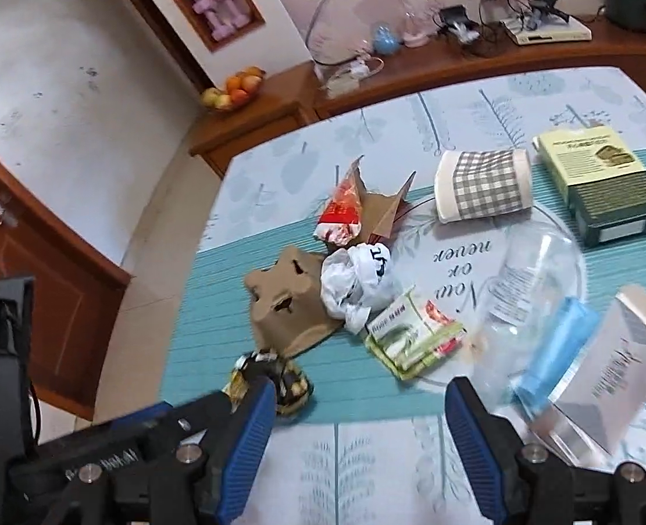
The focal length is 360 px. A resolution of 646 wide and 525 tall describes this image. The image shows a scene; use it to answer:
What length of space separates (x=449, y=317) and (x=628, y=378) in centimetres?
14.6

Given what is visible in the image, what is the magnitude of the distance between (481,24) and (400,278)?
140.7 cm

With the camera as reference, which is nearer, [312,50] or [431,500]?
[431,500]

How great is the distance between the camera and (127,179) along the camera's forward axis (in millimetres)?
2133

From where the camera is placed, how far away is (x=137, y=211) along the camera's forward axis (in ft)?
7.178

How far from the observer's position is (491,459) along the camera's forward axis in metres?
0.071

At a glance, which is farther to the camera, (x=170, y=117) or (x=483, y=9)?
(x=170, y=117)

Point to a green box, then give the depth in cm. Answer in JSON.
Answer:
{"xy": [599, 184], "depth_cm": 23.0}

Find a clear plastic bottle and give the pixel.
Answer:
(530, 279)

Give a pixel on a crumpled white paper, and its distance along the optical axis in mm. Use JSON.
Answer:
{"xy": [359, 276], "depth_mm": 261}

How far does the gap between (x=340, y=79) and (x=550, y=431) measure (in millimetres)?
1435

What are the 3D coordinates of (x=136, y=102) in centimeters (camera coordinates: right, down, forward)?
(-142.9, -122.7, 224.1)

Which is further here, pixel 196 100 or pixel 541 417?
pixel 196 100

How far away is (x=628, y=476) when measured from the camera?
2.00 inches

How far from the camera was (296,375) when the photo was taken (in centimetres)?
25.5

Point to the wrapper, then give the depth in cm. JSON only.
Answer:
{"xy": [289, 385], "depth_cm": 25.0}

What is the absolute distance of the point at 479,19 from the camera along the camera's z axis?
1.150m

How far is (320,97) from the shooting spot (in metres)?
1.285

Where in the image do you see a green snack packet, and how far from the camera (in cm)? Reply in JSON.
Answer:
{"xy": [410, 335], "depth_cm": 26.4}

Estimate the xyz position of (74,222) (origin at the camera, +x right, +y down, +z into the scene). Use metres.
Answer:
(-1.472, -0.261, 1.725)

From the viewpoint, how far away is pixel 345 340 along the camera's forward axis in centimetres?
29.4

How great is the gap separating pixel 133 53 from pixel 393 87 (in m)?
2.308

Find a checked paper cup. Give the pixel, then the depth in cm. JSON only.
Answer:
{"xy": [481, 184], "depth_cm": 27.0}
